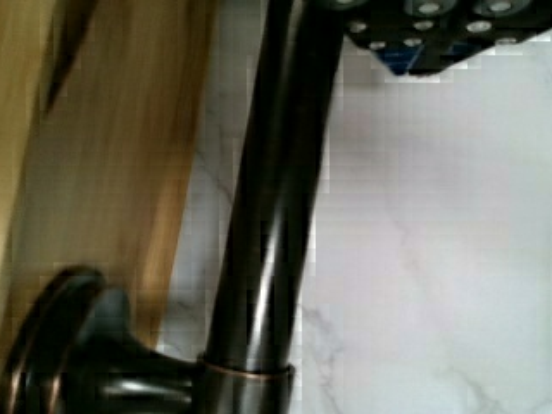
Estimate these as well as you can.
### depth of the surface at (x=433, y=232)
In m, please.
0.217 m.

### Depth reading at the surface at (x=361, y=226)? In m, please.
0.219 m.

### What's the distance between the surface at (x=437, y=266) and the surface at (x=378, y=219)? In m, please.
0.030 m.

### Could you estimate how far the surface at (x=437, y=266) is from the camera? In m, please.
0.215 m.

### How far back from the lens is the surface at (x=471, y=382)? In m, please.
0.211 m.

